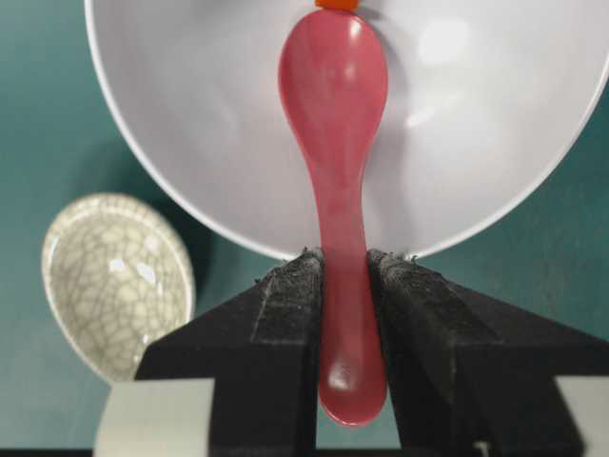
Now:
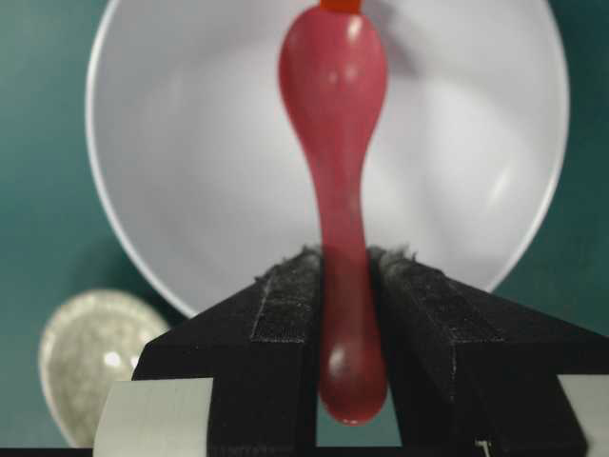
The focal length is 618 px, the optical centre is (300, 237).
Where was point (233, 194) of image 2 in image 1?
[248, 93]
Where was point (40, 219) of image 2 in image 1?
[39, 116]
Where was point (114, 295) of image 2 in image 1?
[119, 200]
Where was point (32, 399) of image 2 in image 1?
[36, 304]
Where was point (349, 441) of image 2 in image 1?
hidden
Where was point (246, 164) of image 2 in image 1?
[263, 59]
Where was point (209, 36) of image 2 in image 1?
out of view
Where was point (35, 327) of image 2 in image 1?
[37, 230]
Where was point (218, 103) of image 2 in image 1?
out of view
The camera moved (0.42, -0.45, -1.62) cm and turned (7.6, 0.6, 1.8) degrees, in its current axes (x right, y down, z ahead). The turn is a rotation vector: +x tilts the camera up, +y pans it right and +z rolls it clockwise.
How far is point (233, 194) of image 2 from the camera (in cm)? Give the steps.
Same point in image 1: (248, 93)
Lens distortion: small
Without the rotation = (248, 93) rotated by (-7.6, -0.6, -1.8) degrees = (240, 179)
Shift in y = 179 − 194 = -15 px
Pixels from centre = 179 − 237 = -58 px
Depth = (focal length × move down − pixels from centre × move ahead) ÷ shift = (618 × (-0.45) − (-58) × (-1.62)) ÷ (-15) = (-278.1 − 93.96) ÷ (-15) = -372.06 ÷ (-15) = 24.8 cm
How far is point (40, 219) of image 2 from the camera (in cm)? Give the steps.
Same point in image 1: (39, 116)
Lens distortion: small
Without the rotation = (39, 116) rotated by (-7.6, -0.6, -1.8) degrees = (33, 207)
Shift in y = 207 − 219 = -12 px
Pixels from centre = 207 − 237 = -30 px
Depth = (focal length × move down − pixels from centre × move ahead) ÷ shift = (618 × (-0.45) − (-30) × (-1.62)) ÷ (-12) = (-278.1 − 48.6) ÷ (-12) = -326.7 ÷ (-12) = 27.2 cm
